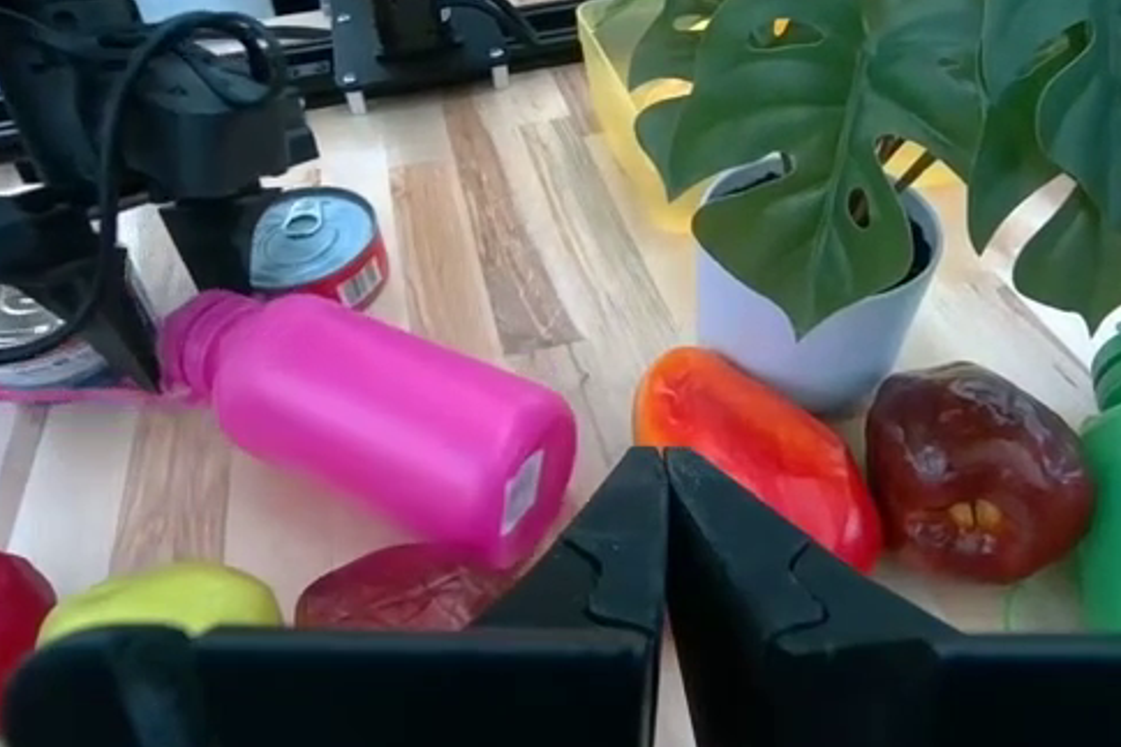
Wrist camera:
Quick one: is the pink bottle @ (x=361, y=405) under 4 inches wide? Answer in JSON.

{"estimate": true}

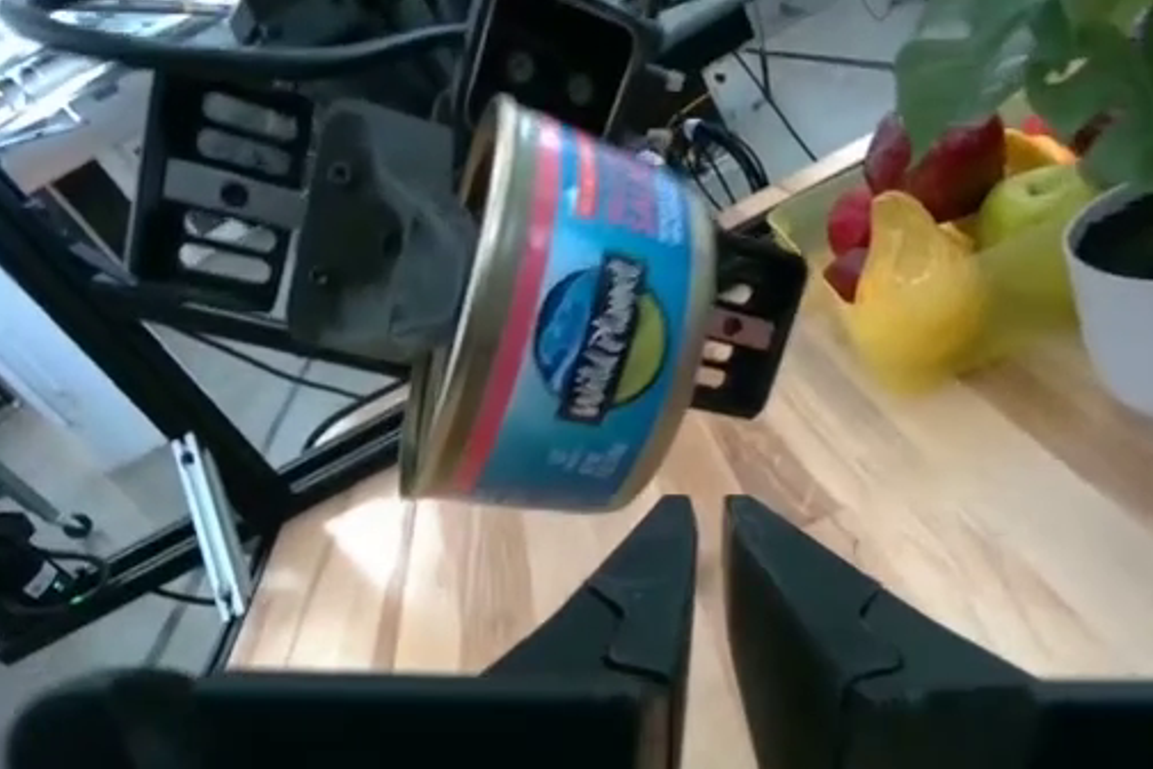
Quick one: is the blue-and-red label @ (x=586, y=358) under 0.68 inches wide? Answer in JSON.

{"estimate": false}

